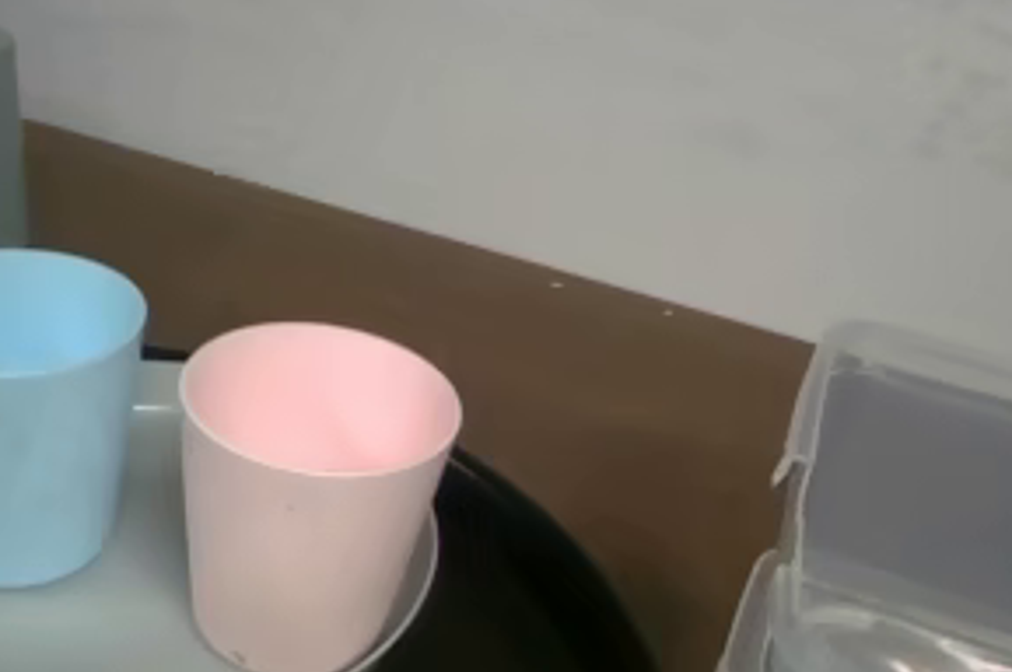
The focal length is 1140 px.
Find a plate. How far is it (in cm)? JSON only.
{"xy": [68, 659], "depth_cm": 32.9}
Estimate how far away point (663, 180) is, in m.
0.606
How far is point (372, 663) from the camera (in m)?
0.324
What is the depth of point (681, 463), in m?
0.485
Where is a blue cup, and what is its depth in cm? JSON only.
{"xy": [5, 323], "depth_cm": 35.3}
